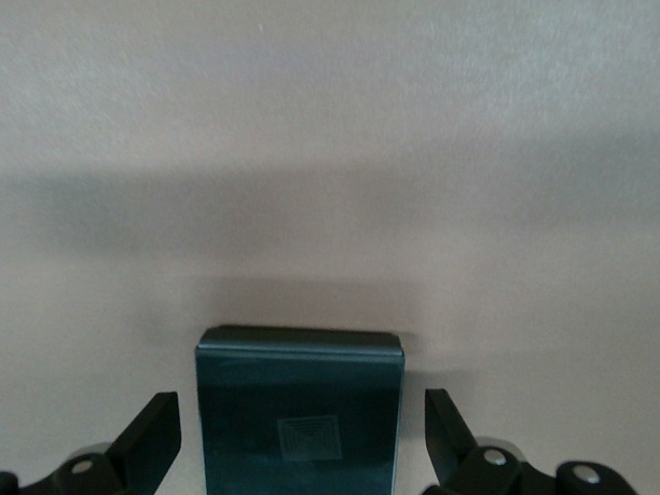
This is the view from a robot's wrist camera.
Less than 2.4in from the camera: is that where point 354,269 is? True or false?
False.

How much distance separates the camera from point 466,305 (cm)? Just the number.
15.1

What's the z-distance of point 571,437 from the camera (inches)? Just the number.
6.4

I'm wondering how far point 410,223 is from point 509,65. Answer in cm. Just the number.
5.9

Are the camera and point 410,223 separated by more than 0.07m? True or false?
True.

